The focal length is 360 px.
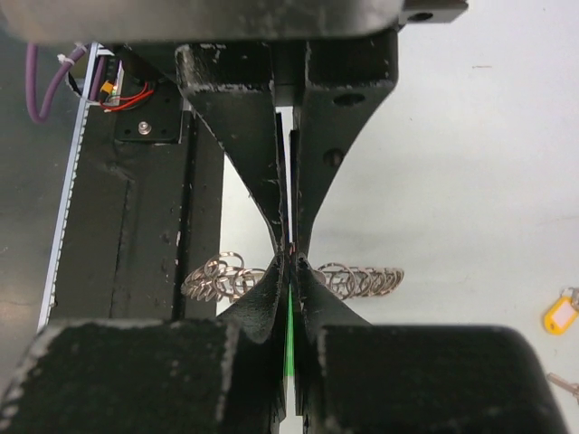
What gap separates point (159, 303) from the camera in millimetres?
349

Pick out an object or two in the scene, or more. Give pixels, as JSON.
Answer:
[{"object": "green-tagged key", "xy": [289, 348]}]

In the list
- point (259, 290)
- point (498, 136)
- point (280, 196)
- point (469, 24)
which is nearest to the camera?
point (259, 290)

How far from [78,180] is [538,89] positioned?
550 mm

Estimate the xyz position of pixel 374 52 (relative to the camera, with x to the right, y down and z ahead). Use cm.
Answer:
(1.8, -3.8, 8.0)

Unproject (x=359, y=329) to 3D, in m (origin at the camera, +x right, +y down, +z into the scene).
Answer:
(0.006, 0.011, 0.034)

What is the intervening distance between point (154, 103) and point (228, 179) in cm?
12.7

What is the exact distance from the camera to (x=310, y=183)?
0.130m

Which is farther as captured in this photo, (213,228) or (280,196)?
(213,228)

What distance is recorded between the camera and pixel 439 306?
14.00 inches

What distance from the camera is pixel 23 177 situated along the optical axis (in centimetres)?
38.1

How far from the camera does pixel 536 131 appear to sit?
41.3 centimetres

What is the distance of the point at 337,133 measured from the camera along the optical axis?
107mm

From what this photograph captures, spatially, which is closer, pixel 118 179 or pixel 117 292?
pixel 117 292

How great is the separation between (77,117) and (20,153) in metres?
0.072

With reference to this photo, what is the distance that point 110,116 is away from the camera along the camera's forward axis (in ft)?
1.317

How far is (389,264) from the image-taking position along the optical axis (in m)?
0.366

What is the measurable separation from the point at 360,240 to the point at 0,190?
0.390 m
